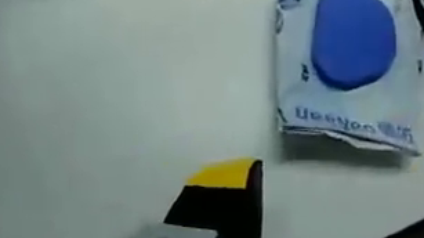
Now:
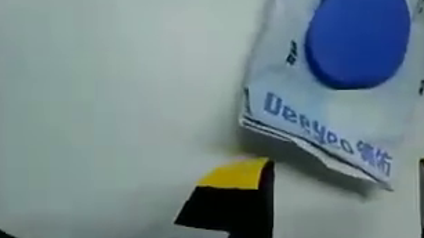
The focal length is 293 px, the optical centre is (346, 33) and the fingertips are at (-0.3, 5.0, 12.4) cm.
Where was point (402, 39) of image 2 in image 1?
[390, 34]
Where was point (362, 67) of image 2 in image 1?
[363, 66]
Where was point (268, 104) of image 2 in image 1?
[298, 113]
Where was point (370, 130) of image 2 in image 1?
[386, 112]
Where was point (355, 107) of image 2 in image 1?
[367, 98]
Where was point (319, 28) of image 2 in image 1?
[319, 47]
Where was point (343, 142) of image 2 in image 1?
[366, 126]
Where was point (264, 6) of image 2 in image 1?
[270, 45]
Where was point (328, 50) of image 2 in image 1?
[331, 62]
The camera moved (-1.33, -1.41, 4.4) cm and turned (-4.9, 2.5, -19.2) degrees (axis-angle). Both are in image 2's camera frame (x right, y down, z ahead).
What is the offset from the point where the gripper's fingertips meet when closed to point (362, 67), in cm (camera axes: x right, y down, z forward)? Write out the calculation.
In image 1: (363, 66)
Lens distortion: small
With the camera's turn undone = (363, 66) rotated by (4.9, -2.5, 19.2) degrees = (343, 43)
Disparity in y = 43 - 67 = -24 px
Pixels from centre = 43 - 33 = 10 px
Depth = (focal length * move down - pixels from centre * move ahead) / disparity = (293 * (-1.41) - 10 * 4.4) / (-24) = (-413.13 - 44) / (-24) = -457.13 / (-24) = 19.0 cm
Right of the camera = (x - centre x) * depth / focal length = (362 - 346) * 19.0 / 293 = 1.0 cm
Down from the camera = (y - centre y) * depth / focal length = (67 - 33) * 19.0 / 293 = 2.2 cm
Offset = (right, down, depth) - fingertips = (1.0, 2.2, 19.0) - (-0.3, 5.0, 12.4) = (1.3, -2.8, 6.6) cm
Is that point where the fingertips would close? no
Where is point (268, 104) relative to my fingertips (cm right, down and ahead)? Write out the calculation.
In image 1: (298, 113)
Lens distortion: small
With the camera's turn undone = (298, 113) rotated by (4.9, -2.5, 19.2) degrees = (266, 66)
Disparity in y = 66 - 104 = -38 px
Pixels from centre = 66 - 33 = 33 px
Depth = (focal length * move down - pixels from centre * move ahead) / disparity = (293 * (-1.41) - 33 * 4.4) / (-38) = (-413.13 - 145.2) / (-38) = -558.33 / (-38) = 14.7 cm
Right of the camera ~ -4.1 cm
Down from the camera ~ 3.7 cm
Offset = (right, down, depth) - fingertips = (-4.1, 3.7, 14.7) - (-0.3, 5.0, 12.4) = (-3.8, -1.3, 2.3) cm
Is that point where the fingertips would close? no
